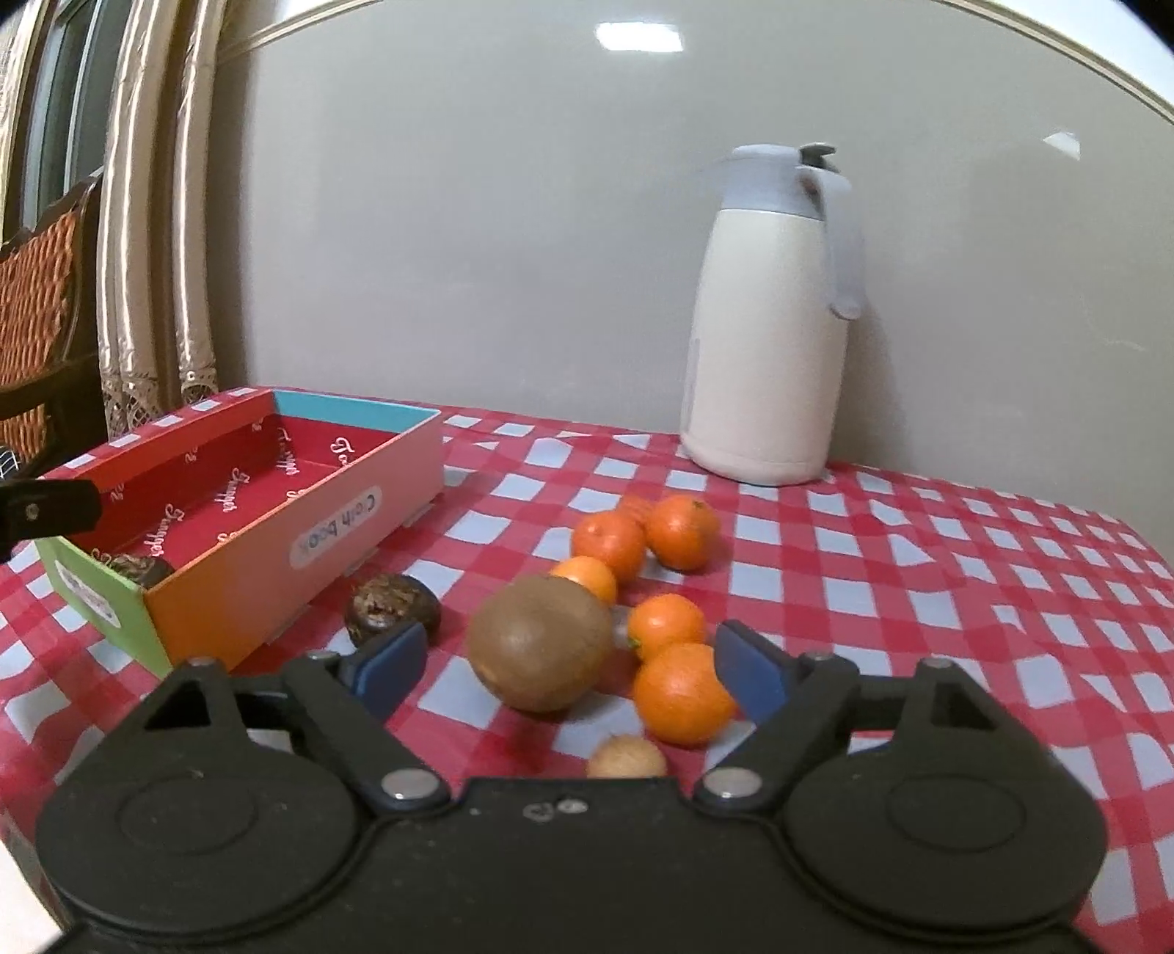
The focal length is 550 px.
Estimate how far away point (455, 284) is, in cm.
55.3
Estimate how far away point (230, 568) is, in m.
0.188
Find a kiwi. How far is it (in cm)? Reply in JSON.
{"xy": [540, 637], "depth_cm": 18.8}
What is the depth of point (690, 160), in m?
0.437
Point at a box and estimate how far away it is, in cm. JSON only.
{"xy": [258, 492], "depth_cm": 34.3}
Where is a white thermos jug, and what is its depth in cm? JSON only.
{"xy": [780, 293], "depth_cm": 34.6}
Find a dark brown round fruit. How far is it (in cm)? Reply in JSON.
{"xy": [381, 601], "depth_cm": 21.7}
